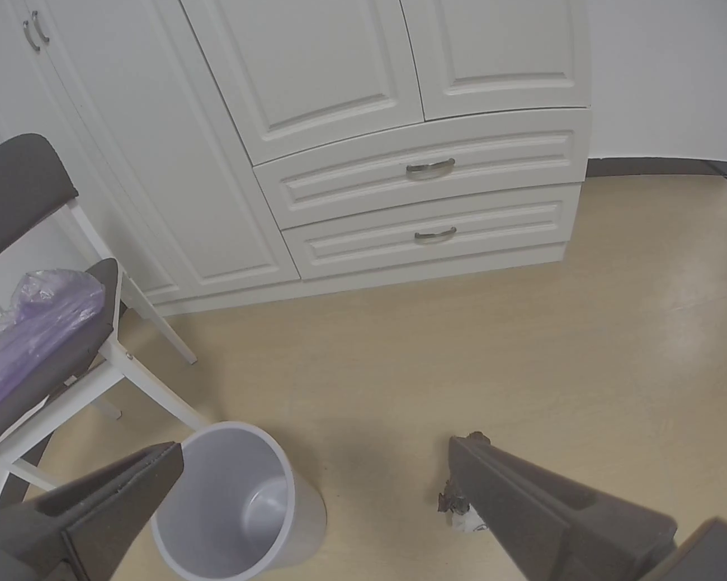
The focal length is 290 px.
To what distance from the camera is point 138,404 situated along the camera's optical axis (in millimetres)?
701

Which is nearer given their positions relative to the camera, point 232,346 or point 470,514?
point 470,514

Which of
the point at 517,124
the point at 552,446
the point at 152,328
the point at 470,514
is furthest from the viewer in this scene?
the point at 152,328

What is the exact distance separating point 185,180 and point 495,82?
75.0 cm

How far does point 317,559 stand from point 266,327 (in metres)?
0.640

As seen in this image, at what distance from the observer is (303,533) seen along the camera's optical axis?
1.052 ft

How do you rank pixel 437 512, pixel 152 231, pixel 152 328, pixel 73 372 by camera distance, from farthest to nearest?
pixel 152 328, pixel 152 231, pixel 437 512, pixel 73 372

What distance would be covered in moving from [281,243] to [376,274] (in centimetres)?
29.0

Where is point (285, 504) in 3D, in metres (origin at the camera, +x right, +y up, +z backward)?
(-0.140, -0.427, -0.478)

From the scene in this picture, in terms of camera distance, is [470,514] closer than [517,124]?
Yes

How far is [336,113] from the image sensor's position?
21.74 inches

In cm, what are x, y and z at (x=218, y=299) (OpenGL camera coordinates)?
(-50.5, -3.0, -93.3)

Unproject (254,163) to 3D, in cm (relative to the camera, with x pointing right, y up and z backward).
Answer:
(-24.5, 30.1, -61.4)

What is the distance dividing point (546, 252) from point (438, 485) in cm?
68.4

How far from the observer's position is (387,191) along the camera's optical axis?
66.9cm

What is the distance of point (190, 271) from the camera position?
838mm

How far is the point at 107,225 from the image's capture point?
0.690 metres

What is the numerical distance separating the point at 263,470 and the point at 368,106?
747 mm

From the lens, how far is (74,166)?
0.543 metres

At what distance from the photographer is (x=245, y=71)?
47.6 centimetres

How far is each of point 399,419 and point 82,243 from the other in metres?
1.166

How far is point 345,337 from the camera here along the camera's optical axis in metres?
0.777

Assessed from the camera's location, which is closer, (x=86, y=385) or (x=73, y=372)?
(x=73, y=372)
